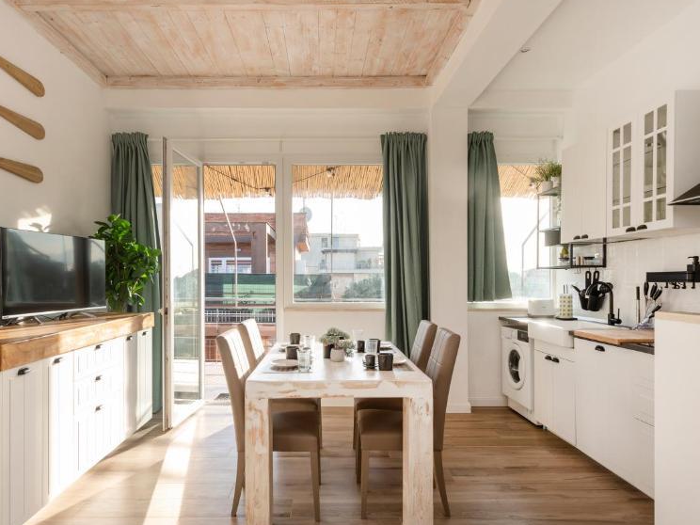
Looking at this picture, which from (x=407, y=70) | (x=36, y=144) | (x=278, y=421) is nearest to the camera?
(x=278, y=421)

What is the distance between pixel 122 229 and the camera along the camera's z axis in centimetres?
397

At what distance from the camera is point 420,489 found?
2.31 m

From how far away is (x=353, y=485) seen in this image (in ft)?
9.49

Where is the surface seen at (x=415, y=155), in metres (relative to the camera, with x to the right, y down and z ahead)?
(0.60, -0.99, 4.74)

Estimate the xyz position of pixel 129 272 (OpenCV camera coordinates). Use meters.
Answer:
(-1.81, 0.08, 4.01)

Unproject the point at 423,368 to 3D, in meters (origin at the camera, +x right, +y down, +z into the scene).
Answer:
(0.47, 0.68, 3.16)

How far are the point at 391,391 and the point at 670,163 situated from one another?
207cm

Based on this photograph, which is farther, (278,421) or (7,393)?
(278,421)

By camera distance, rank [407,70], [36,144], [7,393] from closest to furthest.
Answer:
[7,393] < [36,144] < [407,70]

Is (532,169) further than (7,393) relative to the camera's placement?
Yes

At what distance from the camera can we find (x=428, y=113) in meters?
4.69

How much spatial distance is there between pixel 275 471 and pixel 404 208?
2.61 m

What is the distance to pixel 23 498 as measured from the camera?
2280 mm

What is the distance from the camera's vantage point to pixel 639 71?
12.1 feet

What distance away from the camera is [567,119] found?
477 cm

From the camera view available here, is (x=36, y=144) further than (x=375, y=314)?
No

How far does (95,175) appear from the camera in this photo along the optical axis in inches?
170

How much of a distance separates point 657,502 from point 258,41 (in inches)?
145

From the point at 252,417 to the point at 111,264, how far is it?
2325 mm

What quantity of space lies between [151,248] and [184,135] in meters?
1.18

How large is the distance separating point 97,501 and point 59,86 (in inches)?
118

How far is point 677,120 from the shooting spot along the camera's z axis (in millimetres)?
2893
